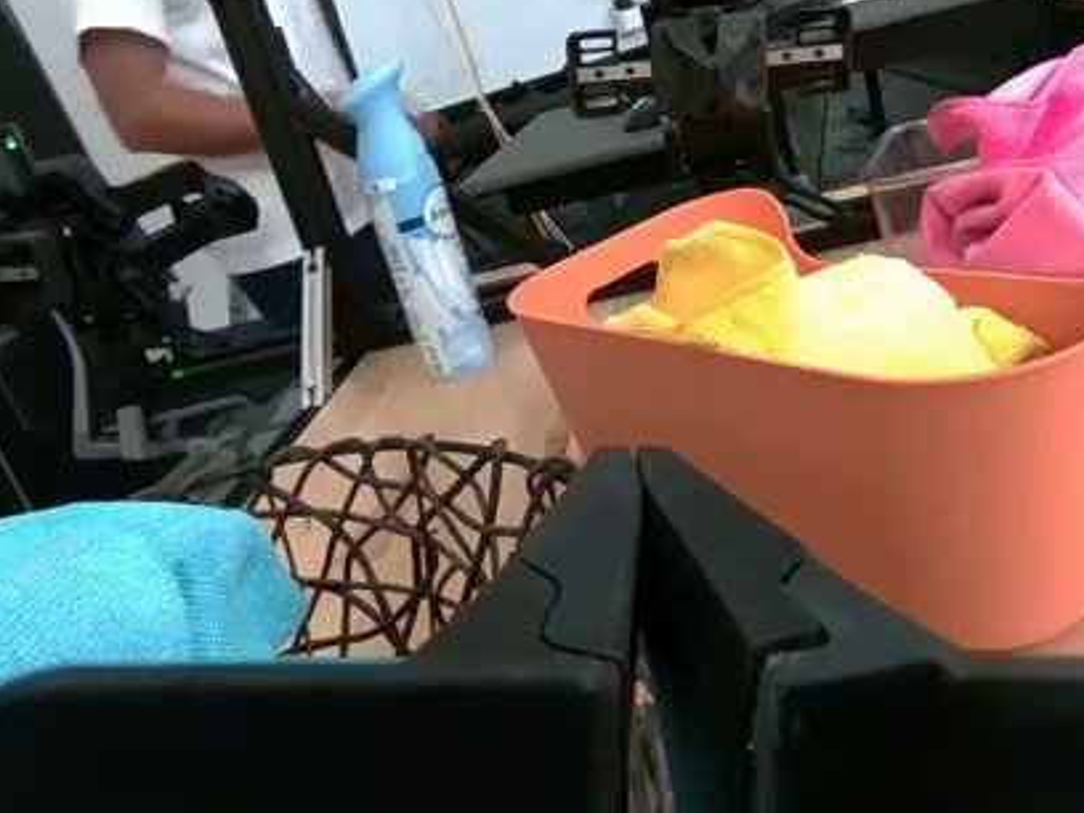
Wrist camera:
Is the bottle narrow enough for a parallel gripper with a 1 inch stroke? Write 1 for yes and 0 for no. Answer: 0
Given the yellow towel located at x=867, y=320, is the bottle left or right of it in the image? Answer: left
To get the blue towel located at x=41, y=612 to the bottle, which way does it have to go in the frame: down or up? Answer: up
If a person carried the blue towel located at x=41, y=612 to the yellow towel located at x=867, y=320, would they be moving it farther from the camera or closer to the camera? Answer: farther
Which way along the image's horizontal axis does the yellow towel located at x=867, y=320 need to go to meet the blue towel located at x=41, y=612? Reply with left or right. Answer: left
